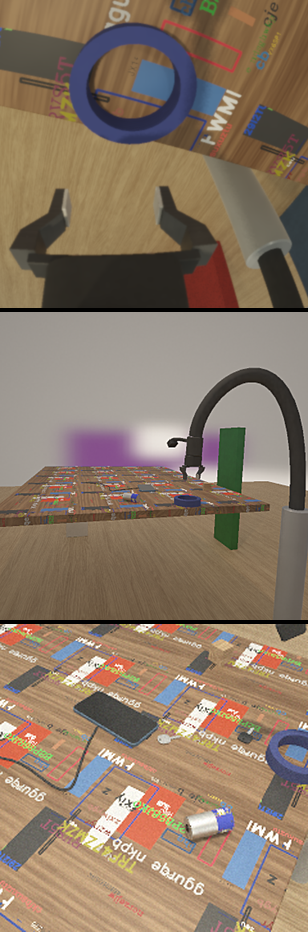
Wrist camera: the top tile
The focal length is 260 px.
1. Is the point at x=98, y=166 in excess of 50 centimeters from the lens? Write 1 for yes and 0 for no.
1
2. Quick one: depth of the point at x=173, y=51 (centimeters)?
Looks like 18.9 centimeters.
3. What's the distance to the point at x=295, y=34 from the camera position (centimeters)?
The camera is 21.2 centimeters from the point at x=295, y=34.
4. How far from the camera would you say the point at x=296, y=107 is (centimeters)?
Looks like 26.1 centimeters.
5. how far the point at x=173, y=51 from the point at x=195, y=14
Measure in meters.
That's roughly 0.043 meters.
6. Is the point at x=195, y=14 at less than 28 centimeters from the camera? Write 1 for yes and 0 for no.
1
